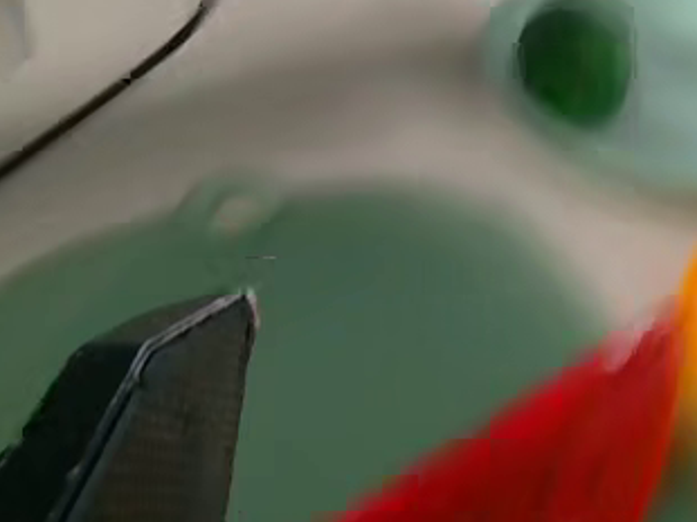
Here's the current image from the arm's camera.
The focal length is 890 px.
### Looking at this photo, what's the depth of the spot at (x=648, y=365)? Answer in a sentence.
The camera is 210mm from the spot at (x=648, y=365).

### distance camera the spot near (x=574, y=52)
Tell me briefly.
Depth: 387mm.

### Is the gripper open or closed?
Can't tell for sure; only one dark finger is clearly visible.

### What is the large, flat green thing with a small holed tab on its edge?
It looks like a green cutting board or mat with a rounded edge and a hanging hole.

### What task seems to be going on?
Unclear, perhaps handling objects on a tabletop.

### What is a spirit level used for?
It is used to check whether a surface is perfectly horizontal or vertical.

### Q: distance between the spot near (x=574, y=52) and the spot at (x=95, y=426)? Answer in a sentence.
It comes to 356mm.

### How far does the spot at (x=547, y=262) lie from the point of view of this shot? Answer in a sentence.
I'd say 334mm.

